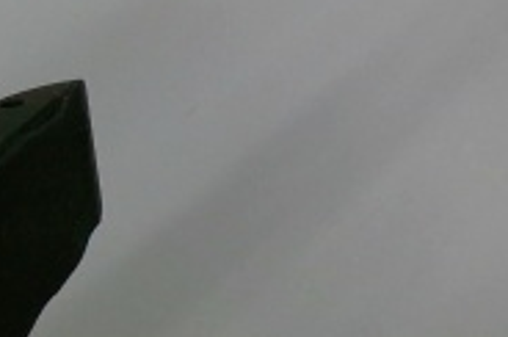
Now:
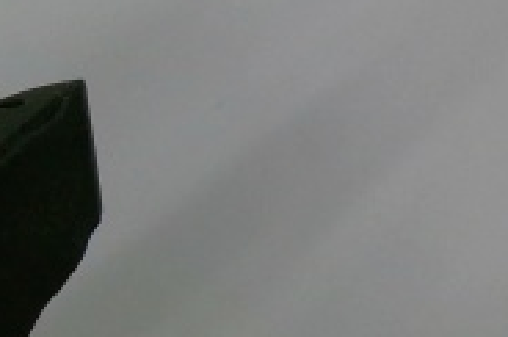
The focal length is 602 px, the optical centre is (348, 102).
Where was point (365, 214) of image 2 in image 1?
[350, 219]
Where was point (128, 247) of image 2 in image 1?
[100, 264]
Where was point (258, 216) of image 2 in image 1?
[236, 227]
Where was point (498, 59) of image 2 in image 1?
[490, 48]
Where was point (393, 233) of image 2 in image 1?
[380, 238]
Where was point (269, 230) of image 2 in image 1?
[248, 241]
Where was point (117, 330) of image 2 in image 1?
out of view
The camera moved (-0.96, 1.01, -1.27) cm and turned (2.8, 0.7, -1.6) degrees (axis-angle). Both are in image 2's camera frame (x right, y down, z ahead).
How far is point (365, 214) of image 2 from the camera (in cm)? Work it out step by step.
In image 1: (350, 219)
Lens distortion: small
Without the rotation = (350, 219) rotated by (-2.8, -0.7, 1.6) degrees = (339, 250)
Disparity in y = 250 - 214 = 36 px
Pixels from centre = 250 - 102 = 148 px
Depth = (focal length * move down - pixels from centre * move ahead) / disparity = (602 * 1.01 - 148 * (-1.27)) / 36 = (608.02 - (-187.96)) / 36 = 795.98 / 36 = 22.1 cm
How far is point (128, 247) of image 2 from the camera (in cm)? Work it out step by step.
In image 1: (100, 264)
Lens distortion: small
Without the rotation = (100, 264) rotated by (-2.8, -0.7, 1.6) degrees = (83, 290)
Disparity in x = 83 - 128 = -45 px
Pixels from centre = 83 - 348 = -265 px
Depth = (focal length * move right - pixels from centre * move ahead) / disparity = (602 * (-0.96) - (-265) * (-1.27)) / (-45) = (-577.92 - 336.55) / (-45) = -914.47 / (-45) = 20.3 cm
